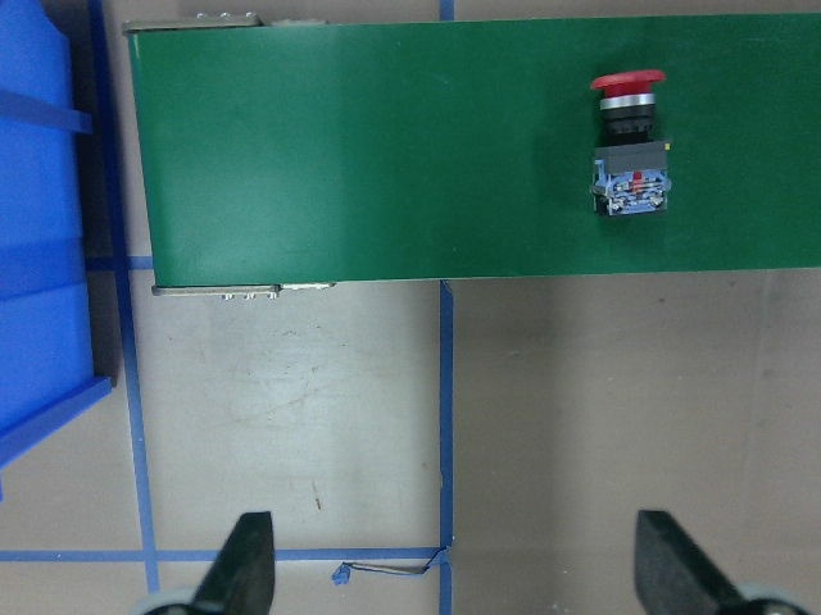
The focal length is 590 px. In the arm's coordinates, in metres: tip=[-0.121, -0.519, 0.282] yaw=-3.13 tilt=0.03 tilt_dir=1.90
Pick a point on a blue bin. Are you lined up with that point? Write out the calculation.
Blue bin: pixel (49, 383)
Where the gripper would land: (429, 332)
Error right in the picture: about -0.251 m
Error up in the picture: about -0.017 m
Picture right, in the arm's axes = (cos(yaw), sin(yaw)) = (cos(-3.13), sin(-3.13)) = (-1.000, -0.012)
Picture up, in the arm's axes = (-sin(yaw), cos(yaw)) = (0.012, -1.000)
Move = error right * picture right + error up * picture up = -0.251 * (-1.000, -0.012) + (-0.017) * (0.012, -1.000) = (0.251, 0.020) m
New position = tip + move = (-0.121, -0.519) + (0.251, 0.020) = (0.130, -0.499) m
Distance to move = sqrt(0.251^2 + 0.020^2) = 0.252 m
Lined up (within 0.02 m)? 0.252 >= 0.02, so no
